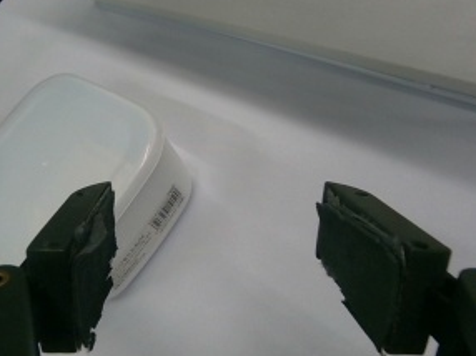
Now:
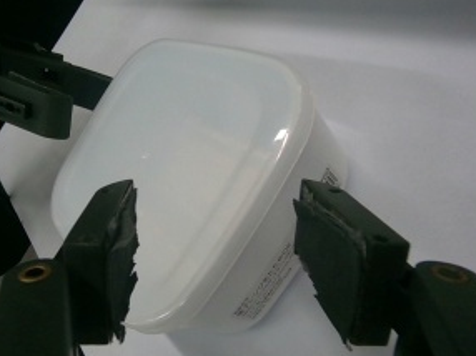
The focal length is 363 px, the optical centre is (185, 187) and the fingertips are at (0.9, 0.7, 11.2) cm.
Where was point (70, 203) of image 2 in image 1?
out of view
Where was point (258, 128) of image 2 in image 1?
[128, 149]
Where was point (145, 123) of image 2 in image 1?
[47, 138]
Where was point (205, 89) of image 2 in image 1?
[96, 116]
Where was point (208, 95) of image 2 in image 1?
[98, 121]
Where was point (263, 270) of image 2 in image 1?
[123, 252]
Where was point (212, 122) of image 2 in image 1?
[98, 141]
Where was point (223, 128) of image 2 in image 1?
[106, 146]
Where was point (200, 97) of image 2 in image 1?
[92, 122]
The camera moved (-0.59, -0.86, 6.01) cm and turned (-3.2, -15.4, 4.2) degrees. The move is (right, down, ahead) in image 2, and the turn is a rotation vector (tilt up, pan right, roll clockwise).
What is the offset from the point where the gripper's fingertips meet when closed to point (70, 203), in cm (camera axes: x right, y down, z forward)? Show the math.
Same point in image 1: out of view, so can't triangulate
Depth ~ 18.4 cm
Right of the camera = (x - centre x) * depth / focal length = (70 - 185) * 18.4 / 363 = -5.8 cm
Down from the camera = (y - centre y) * depth / focal length = (203 - 187) * 18.4 / 363 = 0.8 cm
From the fingertips = (right, down, depth) - fingertips = (-5.8, 0.8, 18.4) - (0.9, 0.7, 11.2) = (-6.7, 0.1, 7.2) cm
Between the fingers? no
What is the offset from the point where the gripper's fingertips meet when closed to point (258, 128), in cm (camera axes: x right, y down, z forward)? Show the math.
Same point in image 1: (128, 149)
Lens distortion: small
With the camera's turn undone = (128, 149) rotated by (3.2, 15.4, -4.2) degrees = (223, 129)
Disparity in x = 223 - 258 = -35 px
Pixels from centre = 223 - 185 = 38 px
Depth = (focal length * move right - pixels from centre * move ahead) / disparity = (363 * (-0.59) - 38 * 6.01) / (-35) = (-214.17 - 228.38) / (-35) = -442.55 / (-35) = 12.6 cm
Right of the camera = (x - centre x) * depth / focal length = (258 - 185) * 12.6 / 363 = 2.5 cm
Down from the camera = (y - centre y) * depth / focal length = (128 - 187) * 12.6 / 363 = -2.0 cm
From the fingertips = (right, down, depth) - fingertips = (2.5, -2.0, 12.6) - (0.9, 0.7, 11.2) = (1.6, -2.7, 1.4) cm
Between the fingers? no
